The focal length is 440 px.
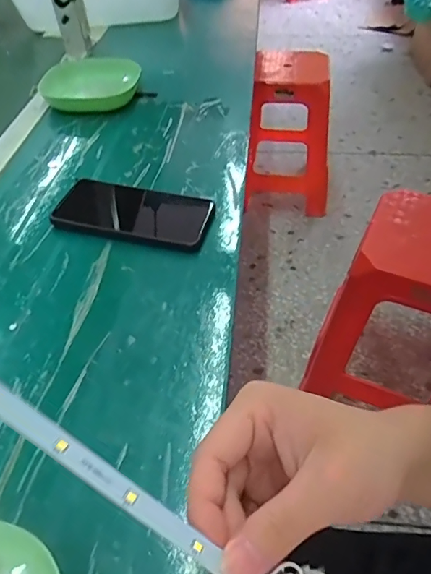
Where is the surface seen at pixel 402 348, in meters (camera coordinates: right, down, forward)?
(0.529, 0.175, 1.242)

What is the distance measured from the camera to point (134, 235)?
45.4 cm

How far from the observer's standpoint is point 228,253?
434mm

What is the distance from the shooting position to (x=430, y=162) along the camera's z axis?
1923 mm

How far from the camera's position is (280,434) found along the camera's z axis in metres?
0.203

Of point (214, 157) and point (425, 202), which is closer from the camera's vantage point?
point (214, 157)

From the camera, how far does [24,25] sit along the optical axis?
94.6 cm

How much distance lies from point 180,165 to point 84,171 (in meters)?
0.117

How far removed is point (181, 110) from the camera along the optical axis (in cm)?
65.0

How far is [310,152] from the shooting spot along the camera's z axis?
5.387 feet

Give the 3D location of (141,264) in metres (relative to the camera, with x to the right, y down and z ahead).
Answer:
(-0.073, -0.022, 0.432)

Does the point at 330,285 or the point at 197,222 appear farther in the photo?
the point at 330,285

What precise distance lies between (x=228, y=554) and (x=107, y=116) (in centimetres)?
60.7

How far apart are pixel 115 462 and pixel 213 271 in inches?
7.56

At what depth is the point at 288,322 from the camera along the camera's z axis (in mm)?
1311

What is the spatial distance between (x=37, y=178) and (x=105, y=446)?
36.4cm

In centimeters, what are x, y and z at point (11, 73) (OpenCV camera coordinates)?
(-37.6, -39.5, 81.1)

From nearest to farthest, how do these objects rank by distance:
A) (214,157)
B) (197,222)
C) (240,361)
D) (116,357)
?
(116,357), (197,222), (214,157), (240,361)

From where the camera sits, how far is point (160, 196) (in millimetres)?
481

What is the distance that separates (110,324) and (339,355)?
691 mm

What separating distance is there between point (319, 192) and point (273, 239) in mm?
273

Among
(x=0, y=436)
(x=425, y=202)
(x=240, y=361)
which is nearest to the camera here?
(x=0, y=436)

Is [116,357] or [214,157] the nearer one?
[116,357]
